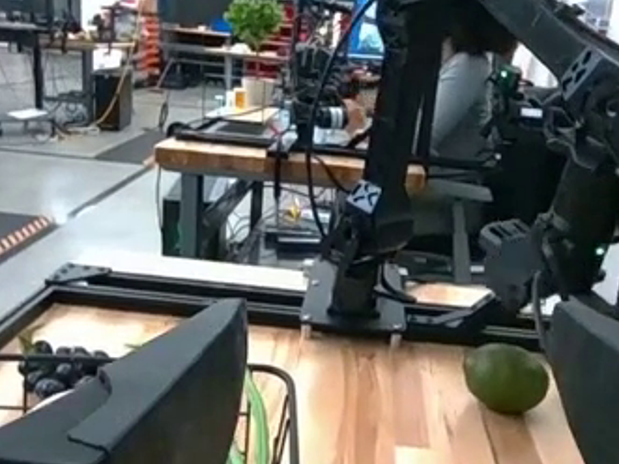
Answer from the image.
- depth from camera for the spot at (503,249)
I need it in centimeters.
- Close to 61.7 cm.
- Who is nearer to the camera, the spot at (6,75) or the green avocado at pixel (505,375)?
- The green avocado at pixel (505,375) is closer to the camera.
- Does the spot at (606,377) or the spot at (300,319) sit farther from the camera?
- The spot at (300,319) is the more distant one.
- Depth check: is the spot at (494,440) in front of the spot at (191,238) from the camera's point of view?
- yes
